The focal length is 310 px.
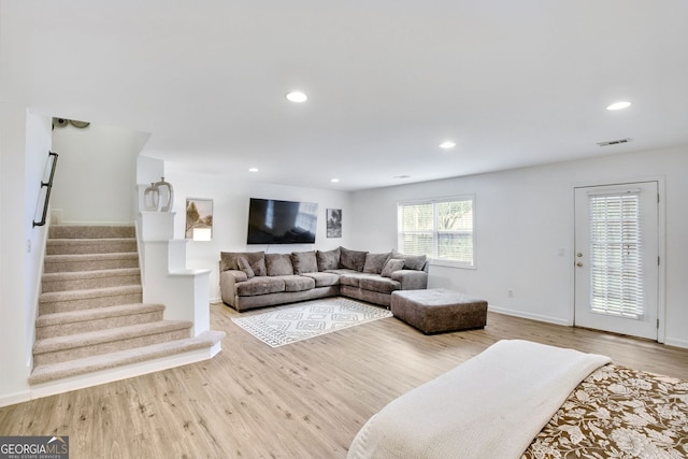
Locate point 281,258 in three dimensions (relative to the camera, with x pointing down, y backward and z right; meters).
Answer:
(0.59, -6.23, -1.28)

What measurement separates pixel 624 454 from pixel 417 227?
564cm

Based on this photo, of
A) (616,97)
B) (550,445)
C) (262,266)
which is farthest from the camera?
(262,266)

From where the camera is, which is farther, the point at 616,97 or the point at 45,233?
the point at 45,233

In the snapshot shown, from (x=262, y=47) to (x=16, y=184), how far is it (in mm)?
2344

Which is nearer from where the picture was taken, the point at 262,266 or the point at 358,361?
the point at 358,361

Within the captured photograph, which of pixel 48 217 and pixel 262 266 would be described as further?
pixel 262 266

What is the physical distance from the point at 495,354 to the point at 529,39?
1.77 meters

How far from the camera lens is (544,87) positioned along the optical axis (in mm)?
2156

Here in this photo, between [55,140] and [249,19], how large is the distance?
195 inches

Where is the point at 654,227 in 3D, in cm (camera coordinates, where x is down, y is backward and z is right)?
(-3, -379, 384)

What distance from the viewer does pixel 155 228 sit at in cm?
356

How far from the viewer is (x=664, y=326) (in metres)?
3.72

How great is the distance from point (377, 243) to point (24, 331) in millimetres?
5989

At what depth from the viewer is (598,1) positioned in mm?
1344

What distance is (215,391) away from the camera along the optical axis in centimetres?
260

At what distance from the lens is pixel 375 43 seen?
1.64 m

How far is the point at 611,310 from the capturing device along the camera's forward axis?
13.5ft

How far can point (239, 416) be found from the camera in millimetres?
2248

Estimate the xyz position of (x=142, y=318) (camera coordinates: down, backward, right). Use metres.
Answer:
(0.97, -3.34, -2.20)

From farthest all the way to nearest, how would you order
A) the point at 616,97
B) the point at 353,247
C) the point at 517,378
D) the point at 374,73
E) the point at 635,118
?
1. the point at 353,247
2. the point at 635,118
3. the point at 616,97
4. the point at 374,73
5. the point at 517,378

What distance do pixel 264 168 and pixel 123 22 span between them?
3.55 metres

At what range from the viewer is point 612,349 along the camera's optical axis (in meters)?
3.54
